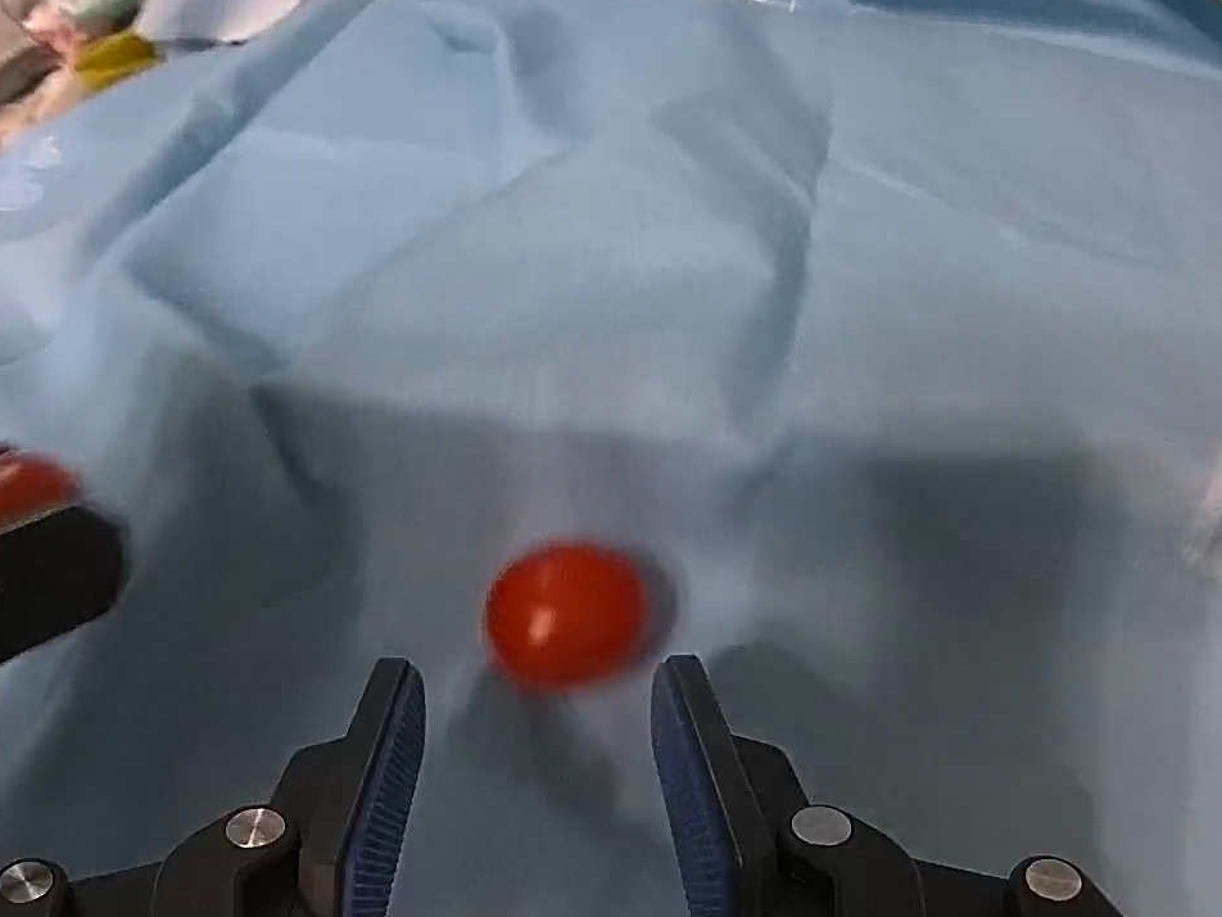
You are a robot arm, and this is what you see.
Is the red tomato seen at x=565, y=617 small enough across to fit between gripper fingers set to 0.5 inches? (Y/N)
N
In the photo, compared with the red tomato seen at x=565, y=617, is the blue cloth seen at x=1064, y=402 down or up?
Up
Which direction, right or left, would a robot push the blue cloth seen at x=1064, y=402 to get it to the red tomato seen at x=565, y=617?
Left
